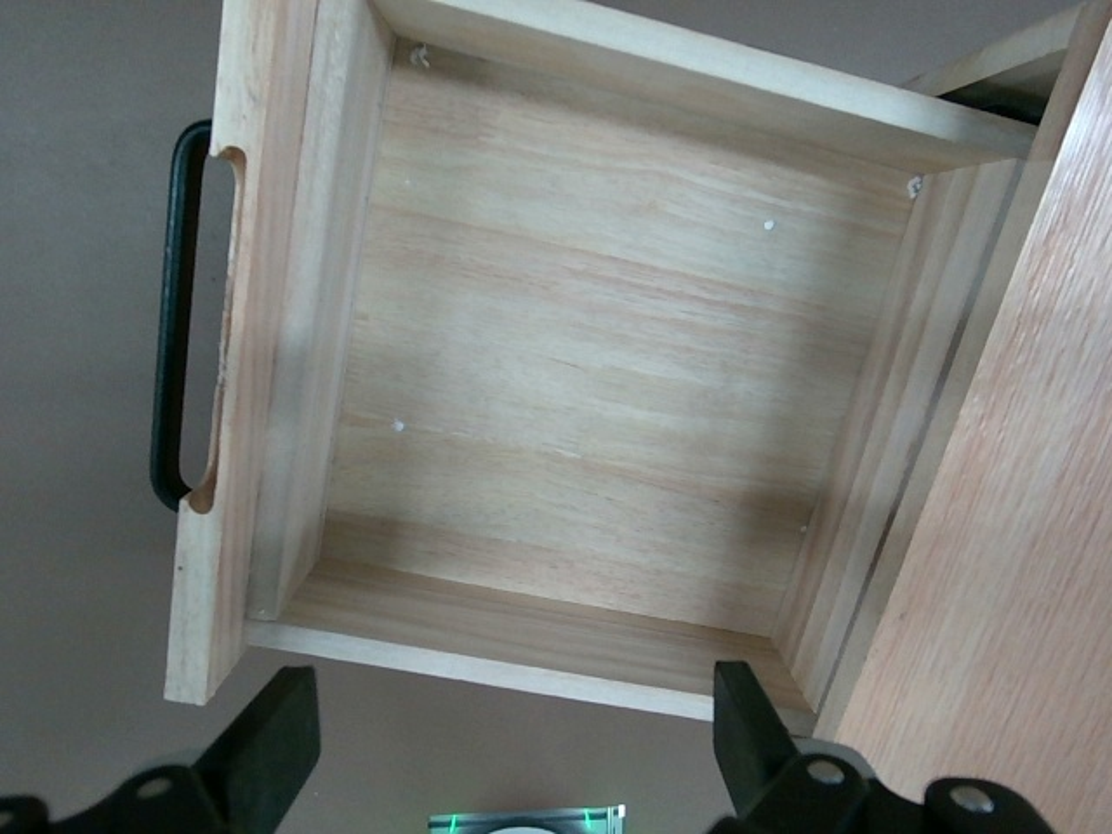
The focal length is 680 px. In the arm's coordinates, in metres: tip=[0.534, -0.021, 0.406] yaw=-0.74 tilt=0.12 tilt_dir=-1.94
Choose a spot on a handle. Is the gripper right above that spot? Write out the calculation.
Handle: pixel (191, 152)
Spot straight below the gripper: (519, 424)
Gap right in the image: about -0.124 m
Gap up in the image: about 0.128 m
Image right, in the arm's axes = (cos(yaw), sin(yaw)) = (cos(-0.74), sin(-0.74)) = (0.738, -0.674)
Image up, in the arm's axes = (-sin(yaw), cos(yaw)) = (0.674, 0.738)
Move = gap right * image right + gap up * image up = -0.124 * (0.738, -0.674) + 0.128 * (0.674, 0.738) = (-0.005, 0.178) m
Target = tip + move = (0.534, -0.021) + (-0.005, 0.178) = (0.529, 0.157) m
Distance to move = sqrt((-0.005)^2 + 0.178^2) = 0.178 m
Lined up (within 0.02 m)? 0.178 >= 0.02, so no
